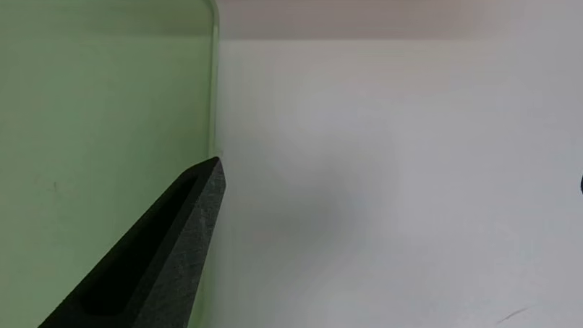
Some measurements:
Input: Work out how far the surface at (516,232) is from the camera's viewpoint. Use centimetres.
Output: ~30.8 cm
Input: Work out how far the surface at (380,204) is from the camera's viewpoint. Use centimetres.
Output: ~32.3 cm
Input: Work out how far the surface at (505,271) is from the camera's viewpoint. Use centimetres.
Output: ~30.1 cm
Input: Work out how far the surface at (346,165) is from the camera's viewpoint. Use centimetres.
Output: ~33.4 cm
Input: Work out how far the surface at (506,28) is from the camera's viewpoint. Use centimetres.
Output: ~35.5 cm
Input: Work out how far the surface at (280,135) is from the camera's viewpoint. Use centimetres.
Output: ~34.5 cm
